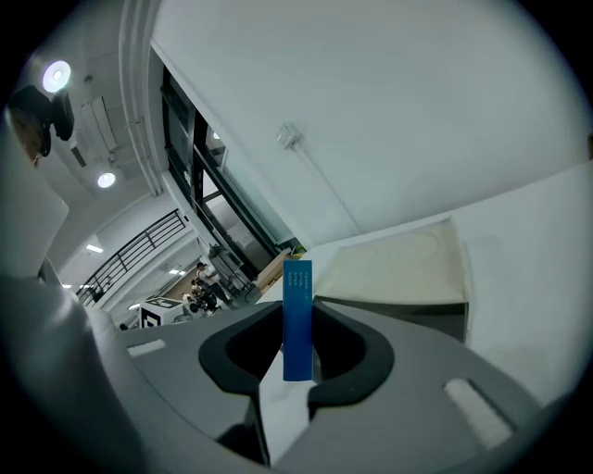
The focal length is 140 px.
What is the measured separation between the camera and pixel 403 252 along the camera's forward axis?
190 millimetres

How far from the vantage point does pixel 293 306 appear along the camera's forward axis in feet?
0.307

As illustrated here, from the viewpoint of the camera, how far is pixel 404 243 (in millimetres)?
204

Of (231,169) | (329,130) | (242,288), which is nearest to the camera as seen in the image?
(329,130)

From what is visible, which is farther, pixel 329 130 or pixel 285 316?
pixel 329 130

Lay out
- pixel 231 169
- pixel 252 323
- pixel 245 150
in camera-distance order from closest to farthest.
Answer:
pixel 252 323, pixel 245 150, pixel 231 169

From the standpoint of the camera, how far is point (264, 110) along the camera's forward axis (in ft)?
1.625

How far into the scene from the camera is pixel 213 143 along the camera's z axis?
158.2 cm

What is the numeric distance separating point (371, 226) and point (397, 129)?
0.371m

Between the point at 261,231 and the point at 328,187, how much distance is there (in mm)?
1372

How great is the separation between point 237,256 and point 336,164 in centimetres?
323.4

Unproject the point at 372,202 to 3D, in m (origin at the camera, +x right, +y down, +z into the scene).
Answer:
(0.286, -0.119, 0.483)

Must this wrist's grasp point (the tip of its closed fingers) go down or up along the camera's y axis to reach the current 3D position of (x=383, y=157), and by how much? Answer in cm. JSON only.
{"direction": "up", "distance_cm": 29.6}

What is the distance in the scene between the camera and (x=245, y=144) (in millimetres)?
684

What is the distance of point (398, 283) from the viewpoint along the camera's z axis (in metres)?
0.155

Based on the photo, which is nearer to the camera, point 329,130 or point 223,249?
point 329,130

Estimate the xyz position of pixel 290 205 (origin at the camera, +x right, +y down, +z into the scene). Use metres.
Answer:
(-0.034, -0.154, 0.759)

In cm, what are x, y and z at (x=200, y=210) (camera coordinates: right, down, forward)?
(-261.5, -62.7, 332.0)

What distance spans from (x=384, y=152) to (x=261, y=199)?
1.358m

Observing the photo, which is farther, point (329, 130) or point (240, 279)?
point (240, 279)

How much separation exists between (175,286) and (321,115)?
20.957ft

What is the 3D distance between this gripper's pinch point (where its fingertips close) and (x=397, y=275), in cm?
16.1

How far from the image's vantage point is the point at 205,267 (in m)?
3.483

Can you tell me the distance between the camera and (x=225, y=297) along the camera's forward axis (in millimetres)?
3577

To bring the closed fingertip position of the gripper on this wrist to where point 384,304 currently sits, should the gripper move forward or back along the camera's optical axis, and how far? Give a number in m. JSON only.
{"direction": "forward", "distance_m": 0.050}

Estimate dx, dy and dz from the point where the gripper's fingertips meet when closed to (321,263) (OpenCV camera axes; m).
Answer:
(0.113, 0.072, 0.461)

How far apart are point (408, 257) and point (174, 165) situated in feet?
15.371
